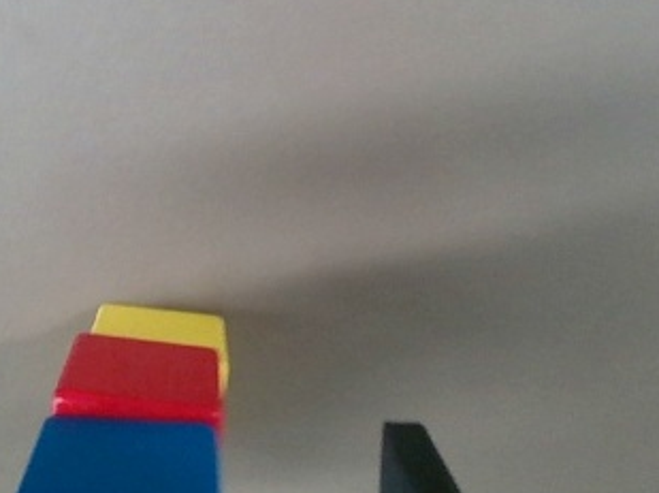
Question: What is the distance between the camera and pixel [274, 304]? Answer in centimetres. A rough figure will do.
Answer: 33 cm

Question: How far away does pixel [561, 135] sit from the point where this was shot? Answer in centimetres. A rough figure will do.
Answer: 33 cm

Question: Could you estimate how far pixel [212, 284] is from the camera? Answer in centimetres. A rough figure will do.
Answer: 33 cm

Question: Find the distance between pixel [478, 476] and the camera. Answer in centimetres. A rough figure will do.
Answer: 37 cm

